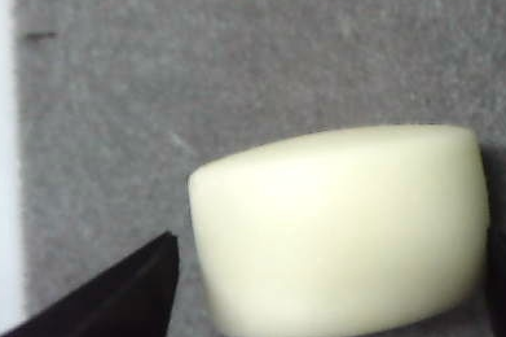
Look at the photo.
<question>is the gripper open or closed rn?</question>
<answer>open, jaws are apart</answer>
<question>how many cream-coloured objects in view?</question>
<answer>just one</answer>
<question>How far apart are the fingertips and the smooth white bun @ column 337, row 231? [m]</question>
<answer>0.025 m.</answer>
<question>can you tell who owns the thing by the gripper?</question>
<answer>can't tell from a photo</answer>
